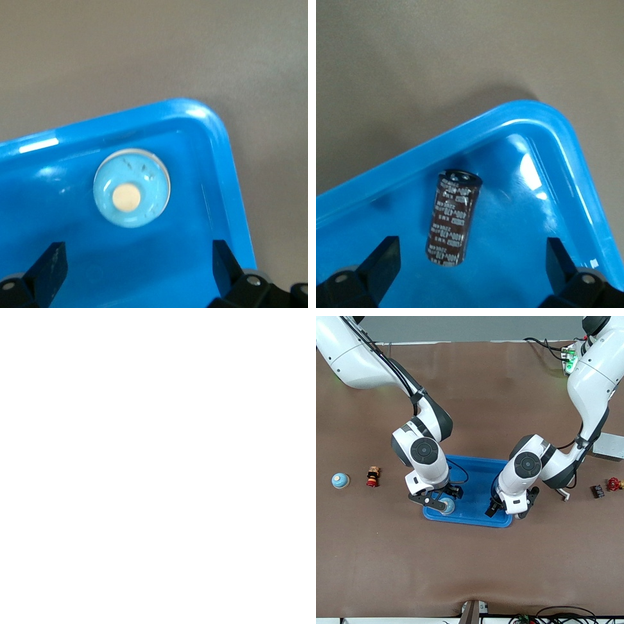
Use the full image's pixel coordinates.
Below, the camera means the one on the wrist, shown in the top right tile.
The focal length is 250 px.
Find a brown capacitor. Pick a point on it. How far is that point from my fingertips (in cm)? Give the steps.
Where the fingertips would meet: at (472, 250), depth ≈ 16.4 cm
Brown capacitor: at (450, 219), depth ≈ 16.0 cm
Forward = object depth - fingertip depth = 16.0 - 16.4 = -0.4 cm
Right of the fingertips ≈ -1.4 cm
Down from the fingertips ≈ -2.2 cm
Total distance = √(forward² + right² + down²) = √((-0.4)² + (-1.4)² + (-2.2)²) = 2.6 cm
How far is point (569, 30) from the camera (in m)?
0.166
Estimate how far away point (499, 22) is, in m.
0.160
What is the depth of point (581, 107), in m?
0.182
